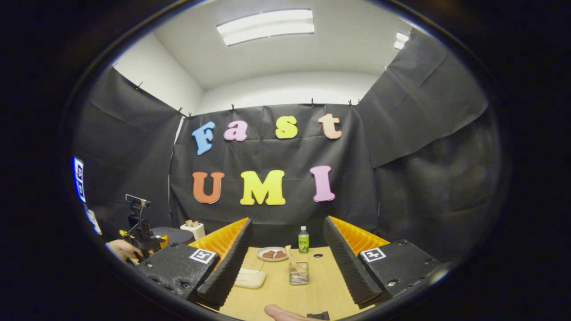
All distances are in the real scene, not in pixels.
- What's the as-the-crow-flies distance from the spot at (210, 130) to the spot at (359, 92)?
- About 202.0 cm
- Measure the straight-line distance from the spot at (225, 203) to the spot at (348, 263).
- About 110.3 cm
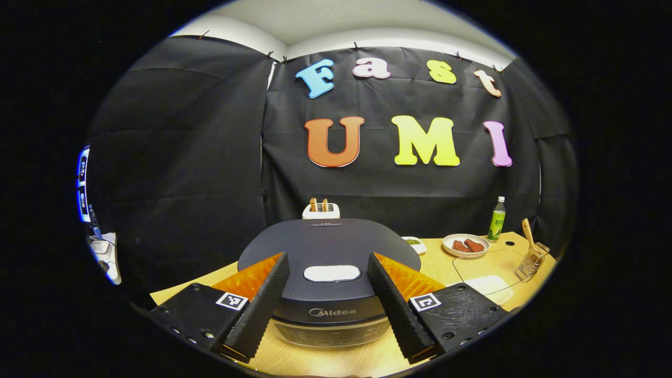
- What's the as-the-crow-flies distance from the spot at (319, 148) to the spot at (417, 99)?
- About 61.5 cm
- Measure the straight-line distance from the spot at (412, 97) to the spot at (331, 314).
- About 99.3 cm
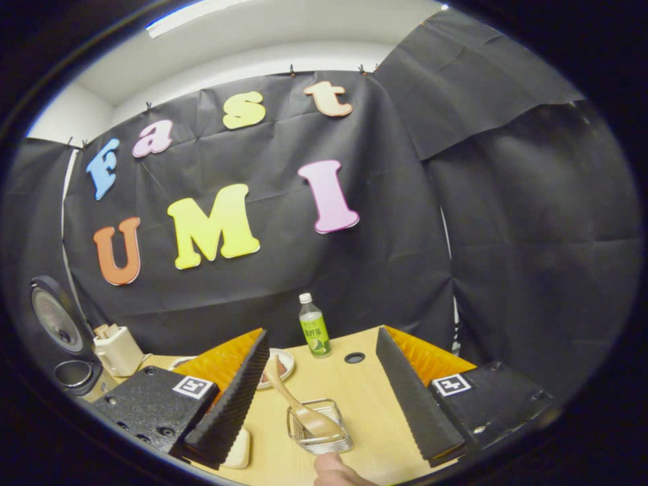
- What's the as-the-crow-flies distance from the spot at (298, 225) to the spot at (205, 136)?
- About 59.8 cm
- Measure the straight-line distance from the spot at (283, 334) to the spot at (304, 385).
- About 35.2 cm
